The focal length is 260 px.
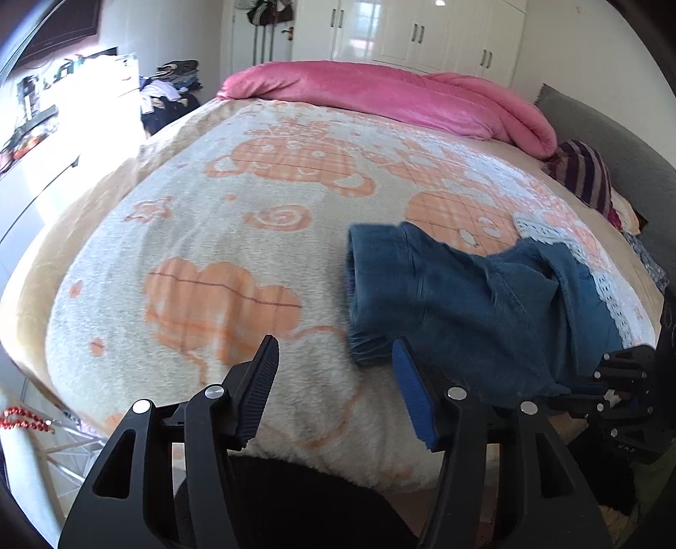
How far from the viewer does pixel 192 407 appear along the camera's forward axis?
0.202 feet

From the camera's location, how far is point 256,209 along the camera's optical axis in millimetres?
282

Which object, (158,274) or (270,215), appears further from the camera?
(270,215)

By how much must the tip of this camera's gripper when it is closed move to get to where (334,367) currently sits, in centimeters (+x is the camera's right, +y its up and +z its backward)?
(-0.1, -2.6, -4.0)

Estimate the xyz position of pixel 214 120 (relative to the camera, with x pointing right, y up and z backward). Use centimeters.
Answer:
(-32.7, 42.5, -54.7)

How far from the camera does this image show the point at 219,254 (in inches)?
8.79

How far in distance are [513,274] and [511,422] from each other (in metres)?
0.212

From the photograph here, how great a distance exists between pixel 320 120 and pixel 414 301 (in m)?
0.579

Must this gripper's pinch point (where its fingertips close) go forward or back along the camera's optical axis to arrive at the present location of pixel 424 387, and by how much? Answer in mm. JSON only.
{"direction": "back", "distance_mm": 52}

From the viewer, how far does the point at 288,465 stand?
13.0cm

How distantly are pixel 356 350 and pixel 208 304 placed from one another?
0.119m

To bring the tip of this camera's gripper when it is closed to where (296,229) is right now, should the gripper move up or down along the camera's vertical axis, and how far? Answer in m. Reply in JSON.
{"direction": "up", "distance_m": 0.085}

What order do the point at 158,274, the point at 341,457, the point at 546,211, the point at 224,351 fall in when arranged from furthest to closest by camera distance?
the point at 546,211 > the point at 158,274 > the point at 224,351 > the point at 341,457

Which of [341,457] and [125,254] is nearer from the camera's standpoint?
[341,457]

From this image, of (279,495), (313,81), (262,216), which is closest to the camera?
(279,495)

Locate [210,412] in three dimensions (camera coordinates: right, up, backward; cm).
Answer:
(-3.6, -3.9, -6.1)

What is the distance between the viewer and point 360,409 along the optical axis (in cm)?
15.6

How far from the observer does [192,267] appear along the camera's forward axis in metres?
0.206

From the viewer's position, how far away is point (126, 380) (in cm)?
13.3

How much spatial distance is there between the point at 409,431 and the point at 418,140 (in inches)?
25.85

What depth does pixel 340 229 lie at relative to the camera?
27.6 centimetres

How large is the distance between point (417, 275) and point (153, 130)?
1.661 metres

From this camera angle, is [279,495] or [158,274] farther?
[158,274]

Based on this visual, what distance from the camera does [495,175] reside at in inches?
20.53

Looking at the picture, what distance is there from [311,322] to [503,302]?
16.3 centimetres

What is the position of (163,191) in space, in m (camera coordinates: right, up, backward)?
(-0.236, 0.120, -0.283)

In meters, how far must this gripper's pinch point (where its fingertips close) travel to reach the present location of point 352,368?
0.051
